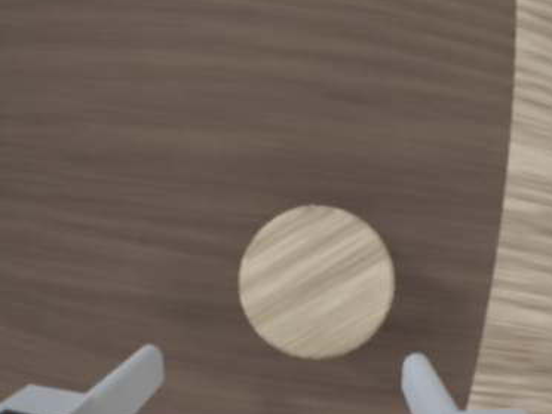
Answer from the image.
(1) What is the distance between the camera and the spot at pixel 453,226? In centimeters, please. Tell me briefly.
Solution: Estimated at 17.2 centimeters.
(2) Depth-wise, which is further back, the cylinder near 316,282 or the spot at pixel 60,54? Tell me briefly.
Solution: It would be the spot at pixel 60,54.
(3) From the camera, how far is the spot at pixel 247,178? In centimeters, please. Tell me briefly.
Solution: 17.5 centimeters or so.
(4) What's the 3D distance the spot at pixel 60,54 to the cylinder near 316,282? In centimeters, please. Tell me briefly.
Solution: I get 14.0 centimeters.
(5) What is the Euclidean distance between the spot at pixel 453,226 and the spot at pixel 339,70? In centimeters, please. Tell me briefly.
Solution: Somewhere around 7.3 centimeters.
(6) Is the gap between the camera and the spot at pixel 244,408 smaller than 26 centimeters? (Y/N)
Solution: Y.
